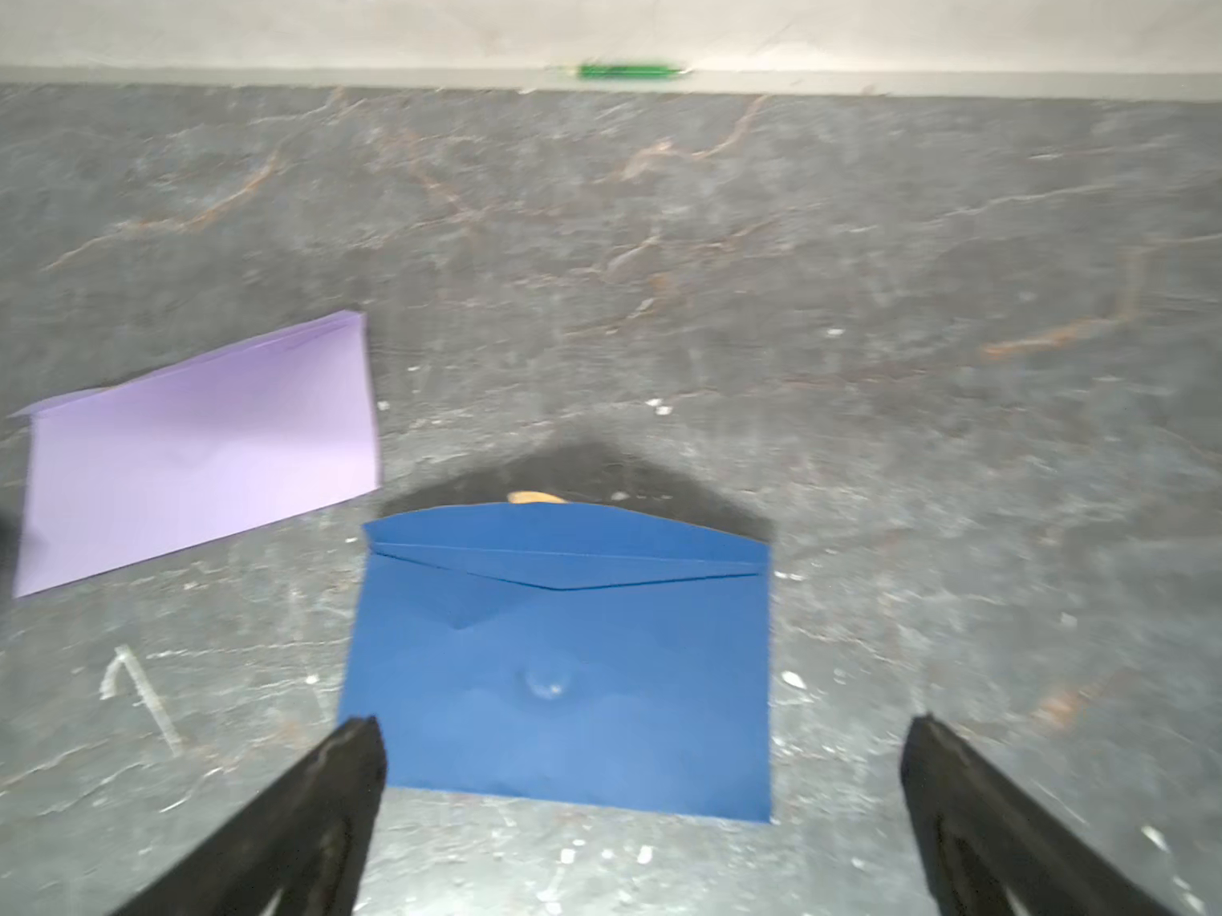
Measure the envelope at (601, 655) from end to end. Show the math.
True span ≈ 21.6 cm
Edges: (354, 631), (768, 672)
Span in the image = √((768 - 354)² + (672 - 631)²) = 416 px
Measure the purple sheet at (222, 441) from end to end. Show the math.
True span ≈ 21.5 cm
Edges: (26, 500), (372, 397)
Span in the image = √((372 - 26)² + (500 - 397)²) = 361 px
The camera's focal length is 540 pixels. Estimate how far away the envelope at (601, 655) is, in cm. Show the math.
Distance from the camera = focal length · true span / span in the image = 540 · 21.6 / 416 = 28.0 cm
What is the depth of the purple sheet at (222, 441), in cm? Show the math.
Distance from the camera = focal length · true span / span in the image = 540 · 21.5 / 361 = 32.2 cm
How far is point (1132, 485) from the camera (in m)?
0.275
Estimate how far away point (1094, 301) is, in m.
0.303
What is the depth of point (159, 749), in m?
0.278
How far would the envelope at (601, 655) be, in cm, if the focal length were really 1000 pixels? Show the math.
Distance from the camera = focal length · true span / span in the image = 1000 · 21.6 / 416 = 51.9 cm
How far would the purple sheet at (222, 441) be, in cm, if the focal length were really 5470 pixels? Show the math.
Distance from the camera = focal length · true span / span in the image = 5470 · 21.5 / 361 = 325.8 cm
